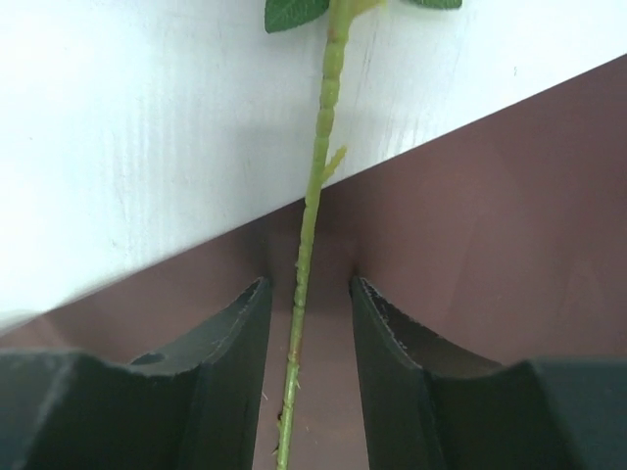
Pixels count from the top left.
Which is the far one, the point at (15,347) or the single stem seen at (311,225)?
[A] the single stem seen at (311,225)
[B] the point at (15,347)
B
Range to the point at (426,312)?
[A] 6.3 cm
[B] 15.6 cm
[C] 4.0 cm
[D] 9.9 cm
B
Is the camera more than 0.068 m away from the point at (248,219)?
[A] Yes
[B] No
A
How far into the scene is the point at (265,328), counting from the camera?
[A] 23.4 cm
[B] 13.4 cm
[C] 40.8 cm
B
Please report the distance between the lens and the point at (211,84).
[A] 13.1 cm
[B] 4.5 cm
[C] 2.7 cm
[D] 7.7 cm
A
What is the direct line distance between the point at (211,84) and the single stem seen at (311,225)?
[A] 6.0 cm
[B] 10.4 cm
A
